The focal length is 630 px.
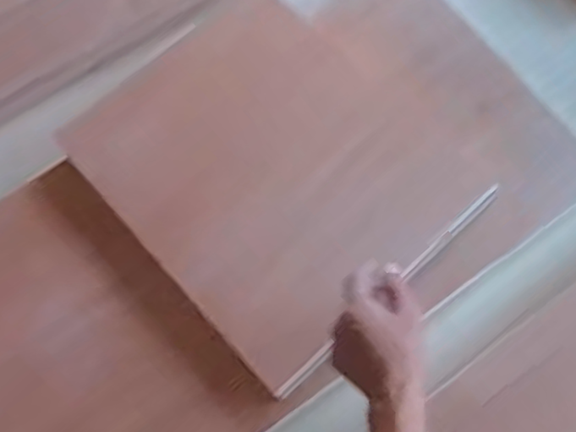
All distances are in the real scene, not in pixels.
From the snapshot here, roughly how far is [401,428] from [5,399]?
54.3 centimetres

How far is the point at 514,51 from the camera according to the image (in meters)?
0.89

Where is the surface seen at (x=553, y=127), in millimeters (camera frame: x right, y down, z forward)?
(355, -120, 792)

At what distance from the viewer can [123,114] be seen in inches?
33.14

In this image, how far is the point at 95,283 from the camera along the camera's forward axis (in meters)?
0.94

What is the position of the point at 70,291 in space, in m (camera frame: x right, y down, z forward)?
(-0.269, 0.099, 0.927)

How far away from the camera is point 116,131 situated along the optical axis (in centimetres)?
85.0

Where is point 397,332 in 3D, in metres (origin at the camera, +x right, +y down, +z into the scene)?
(0.106, 0.112, 0.595)

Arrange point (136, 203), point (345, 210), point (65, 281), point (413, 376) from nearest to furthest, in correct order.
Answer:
1. point (413, 376)
2. point (345, 210)
3. point (136, 203)
4. point (65, 281)

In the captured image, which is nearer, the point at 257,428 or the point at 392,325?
the point at 392,325

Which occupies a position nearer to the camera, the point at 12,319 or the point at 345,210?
the point at 345,210

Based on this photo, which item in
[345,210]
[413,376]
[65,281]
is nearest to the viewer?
[413,376]

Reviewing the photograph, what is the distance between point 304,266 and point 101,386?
13.74 inches

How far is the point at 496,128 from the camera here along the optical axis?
783 mm

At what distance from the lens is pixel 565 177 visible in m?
0.76

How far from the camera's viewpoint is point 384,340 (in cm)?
59.2

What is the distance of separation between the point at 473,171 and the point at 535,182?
0.08m

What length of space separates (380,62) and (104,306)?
495mm

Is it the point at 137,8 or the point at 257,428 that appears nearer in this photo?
the point at 257,428

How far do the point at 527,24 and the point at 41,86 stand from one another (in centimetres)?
73.5

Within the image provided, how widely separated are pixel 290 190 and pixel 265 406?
0.896 ft

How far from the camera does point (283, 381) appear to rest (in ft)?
2.41

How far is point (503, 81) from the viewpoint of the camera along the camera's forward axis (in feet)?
2.69
